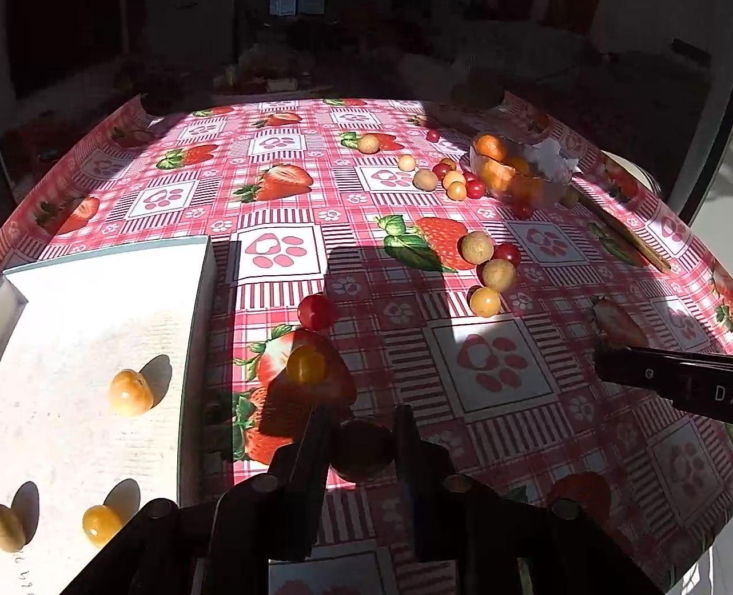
What's the length of the vector from pixel column 463, row 324 to pixel column 130, row 88? A rough figure will do. Reply in plain English. Taking depth into account, pixel column 463, row 324 and pixel column 130, row 88 are 3688 mm apart.
Compared with pixel column 415, row 206, is pixel column 130, row 88 closer to the camera? True or false? false
How far apart are pixel column 61, row 289 and pixel column 415, row 206 in real space, point to point? A rough figure will do. Reply in plain English. From pixel column 61, row 289 to pixel column 415, row 206 it is 325 mm.
How far from pixel column 250, row 394 is pixel column 342, row 468? A rough figure will do. Reply in plain English. A straight line from pixel column 342, row 468 to pixel column 250, row 394 would be 88 mm long.
Checking: how far is pixel column 463, row 324 from my camera right now? A rough figure will do. Reply in plain English. The camera is separated from pixel column 463, row 324 by 224 mm.
So which is further, pixel column 342, row 468 or pixel column 461, row 119? Reply in plain English. Of the pair pixel column 342, row 468 and pixel column 461, row 119, the one farther out is pixel column 461, row 119.
